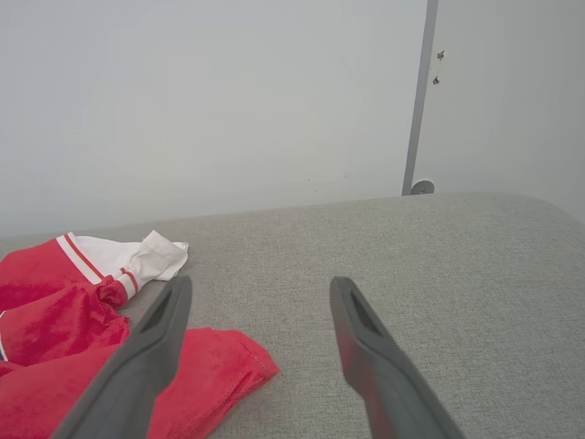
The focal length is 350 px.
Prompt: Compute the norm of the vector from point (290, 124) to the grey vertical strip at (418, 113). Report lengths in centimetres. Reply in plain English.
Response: 21.2 cm

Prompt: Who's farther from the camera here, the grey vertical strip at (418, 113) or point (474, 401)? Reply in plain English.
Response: I think the grey vertical strip at (418, 113).

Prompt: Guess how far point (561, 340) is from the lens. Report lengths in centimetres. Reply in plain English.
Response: Looks like 26.7 cm.

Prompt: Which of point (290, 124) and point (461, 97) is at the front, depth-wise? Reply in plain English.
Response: Point (290, 124), it seems.

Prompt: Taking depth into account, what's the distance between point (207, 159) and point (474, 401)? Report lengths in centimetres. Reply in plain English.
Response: Straight line: 47.2 cm.

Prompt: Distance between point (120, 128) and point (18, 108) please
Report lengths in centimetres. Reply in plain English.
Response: Close to 15.4 cm.

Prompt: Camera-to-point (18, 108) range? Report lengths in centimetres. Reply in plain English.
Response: Looks like 49.2 cm.

